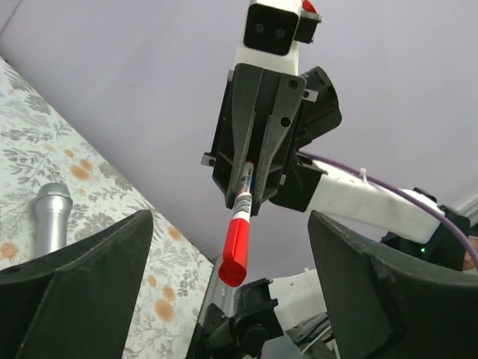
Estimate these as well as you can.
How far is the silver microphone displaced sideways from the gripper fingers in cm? Left 24.9 centimeters
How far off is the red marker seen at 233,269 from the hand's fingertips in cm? 3.4 centimeters
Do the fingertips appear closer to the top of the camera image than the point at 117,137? No
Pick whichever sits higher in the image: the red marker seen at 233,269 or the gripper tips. The gripper tips
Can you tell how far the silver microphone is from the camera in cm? 40.4 centimeters
